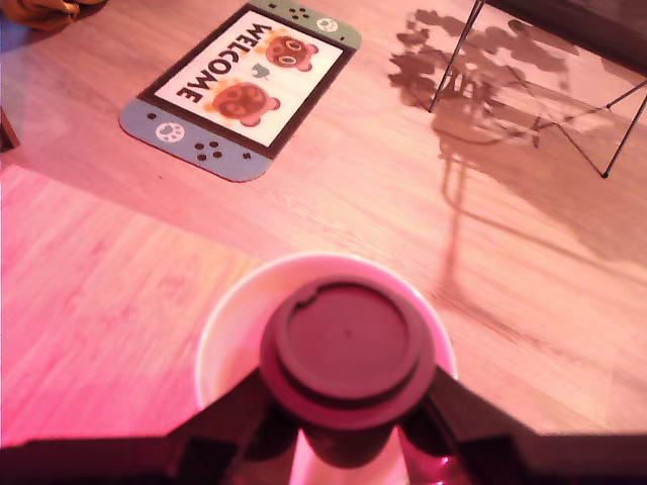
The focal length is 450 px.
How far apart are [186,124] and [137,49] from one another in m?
0.366

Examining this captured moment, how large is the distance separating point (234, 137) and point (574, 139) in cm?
113.1

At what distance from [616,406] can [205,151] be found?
3.839 ft

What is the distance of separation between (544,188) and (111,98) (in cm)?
128.7

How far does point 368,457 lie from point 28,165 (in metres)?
1.267

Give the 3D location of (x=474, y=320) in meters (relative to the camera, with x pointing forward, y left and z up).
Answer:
(1.096, -0.355, -0.179)

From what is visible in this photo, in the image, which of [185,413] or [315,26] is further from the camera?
[315,26]

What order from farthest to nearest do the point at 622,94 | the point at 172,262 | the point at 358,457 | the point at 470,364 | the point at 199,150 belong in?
the point at 622,94
the point at 199,150
the point at 470,364
the point at 172,262
the point at 358,457

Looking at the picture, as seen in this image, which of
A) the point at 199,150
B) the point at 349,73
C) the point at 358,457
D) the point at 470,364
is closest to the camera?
the point at 358,457

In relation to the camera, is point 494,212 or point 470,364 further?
point 494,212

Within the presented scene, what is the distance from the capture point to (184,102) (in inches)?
51.74

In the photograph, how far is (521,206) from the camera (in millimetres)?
1335

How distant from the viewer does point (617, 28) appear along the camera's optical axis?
1.839 meters

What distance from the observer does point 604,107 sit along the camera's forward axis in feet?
5.523

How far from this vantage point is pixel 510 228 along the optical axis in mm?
1277

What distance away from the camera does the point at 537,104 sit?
5.334 ft

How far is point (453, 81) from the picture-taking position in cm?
161.7

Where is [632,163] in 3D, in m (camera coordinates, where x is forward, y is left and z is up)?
(1.525, -1.018, 0.277)

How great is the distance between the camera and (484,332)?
42.61 inches

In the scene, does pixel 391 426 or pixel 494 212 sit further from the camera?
pixel 494 212

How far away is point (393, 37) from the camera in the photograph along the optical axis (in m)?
1.701

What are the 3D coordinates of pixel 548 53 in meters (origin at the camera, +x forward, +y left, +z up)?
(1.832, -0.886, 0.773)

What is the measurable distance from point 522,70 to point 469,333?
116.7 centimetres
